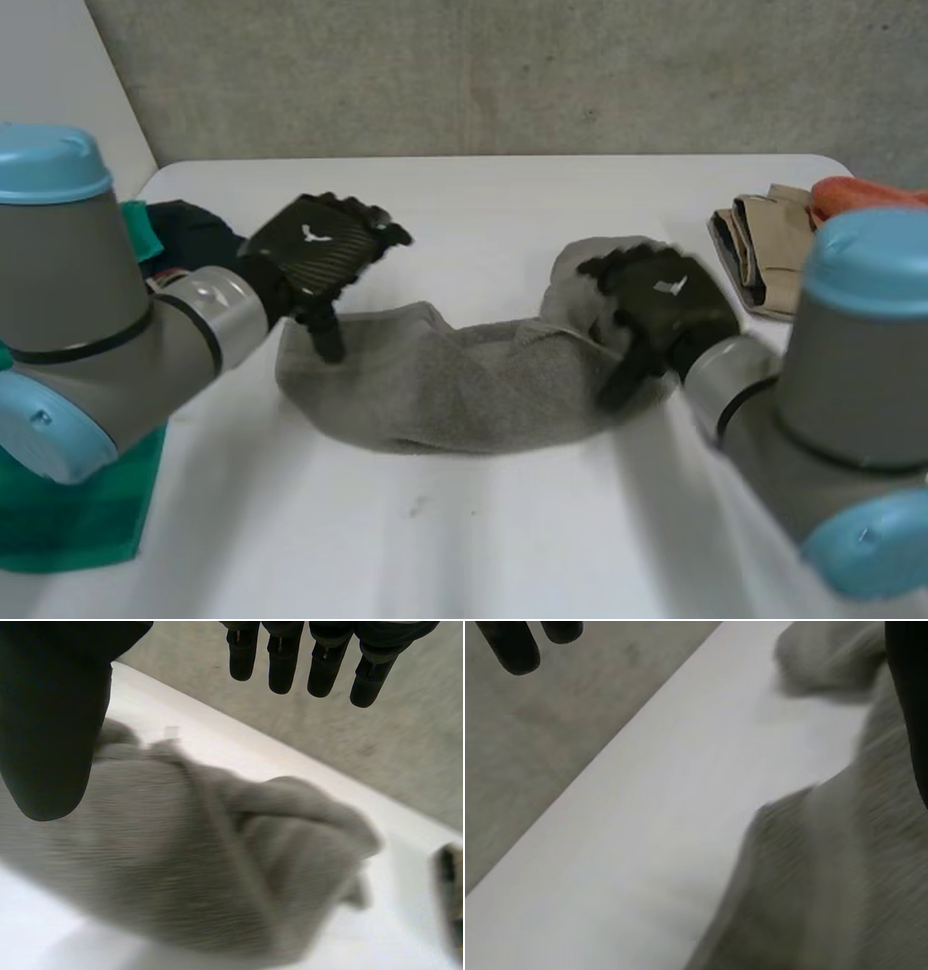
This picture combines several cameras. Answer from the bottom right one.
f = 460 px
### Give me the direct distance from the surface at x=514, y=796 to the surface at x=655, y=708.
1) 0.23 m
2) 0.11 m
1

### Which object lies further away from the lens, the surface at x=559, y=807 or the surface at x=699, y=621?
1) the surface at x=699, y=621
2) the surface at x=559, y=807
1

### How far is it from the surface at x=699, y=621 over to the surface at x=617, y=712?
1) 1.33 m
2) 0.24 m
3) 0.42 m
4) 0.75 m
2

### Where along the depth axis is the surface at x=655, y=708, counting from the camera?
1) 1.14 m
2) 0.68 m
2

